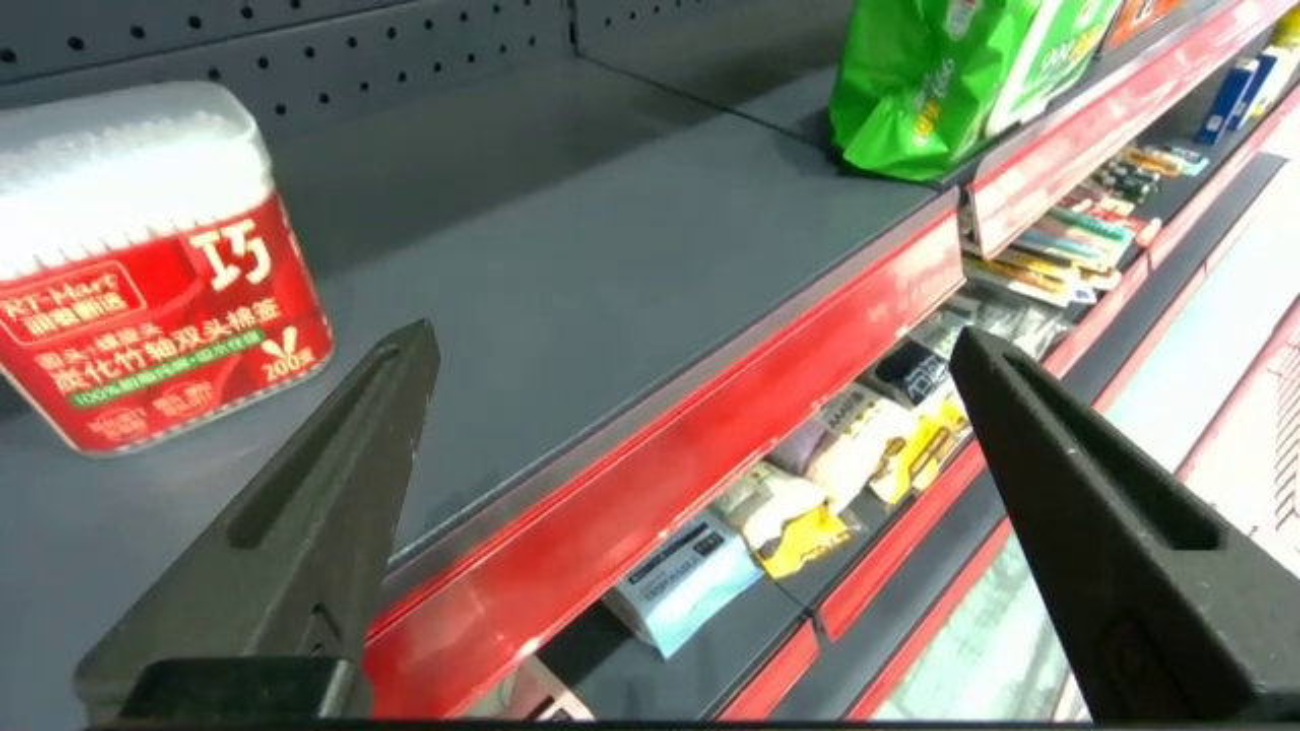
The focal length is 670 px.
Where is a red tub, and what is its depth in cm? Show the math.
Location: (151, 264)
Endpoints: (76, 100), (194, 427)
Size in pixels = sqrt((194 - 76)^2 + (427 - 100)^2) = 348 px
Actual size ≈ 10.5 cm
Distance = focal length * actual size / size in pixels = 670 * 10.5 / 348 = 20.2 cm
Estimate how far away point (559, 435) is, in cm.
21.4
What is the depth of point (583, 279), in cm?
27.9
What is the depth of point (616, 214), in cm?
31.6
